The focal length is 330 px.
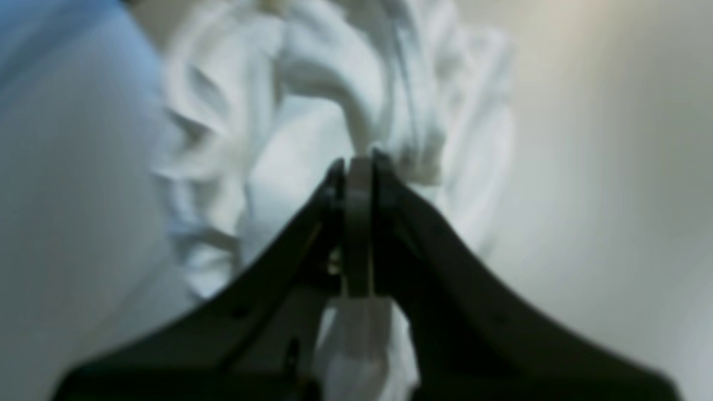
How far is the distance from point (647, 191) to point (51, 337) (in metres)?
0.371

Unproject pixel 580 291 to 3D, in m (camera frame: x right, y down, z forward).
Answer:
(0.107, 0.044, 0.154)

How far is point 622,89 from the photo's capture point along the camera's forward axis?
194 mm

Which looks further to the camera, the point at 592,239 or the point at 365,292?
the point at 592,239

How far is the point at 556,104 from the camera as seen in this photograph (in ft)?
0.659

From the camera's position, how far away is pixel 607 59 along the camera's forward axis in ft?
0.674

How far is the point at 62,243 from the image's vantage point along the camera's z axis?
25.8 centimetres

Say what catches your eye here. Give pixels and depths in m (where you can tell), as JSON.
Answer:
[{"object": "tee", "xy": [317, 104]}, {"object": "table", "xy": [611, 133], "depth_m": 0.184}]

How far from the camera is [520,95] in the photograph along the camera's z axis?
0.690ft

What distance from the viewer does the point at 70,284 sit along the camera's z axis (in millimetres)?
237

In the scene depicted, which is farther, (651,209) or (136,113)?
(136,113)

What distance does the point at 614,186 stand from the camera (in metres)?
0.171

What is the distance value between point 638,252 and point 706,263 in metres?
0.027

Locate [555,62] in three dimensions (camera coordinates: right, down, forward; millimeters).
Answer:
(133, -92, 214)

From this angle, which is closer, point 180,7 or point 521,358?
point 521,358

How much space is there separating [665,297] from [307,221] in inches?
6.64

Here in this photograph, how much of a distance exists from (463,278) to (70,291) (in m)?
0.284

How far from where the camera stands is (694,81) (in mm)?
184
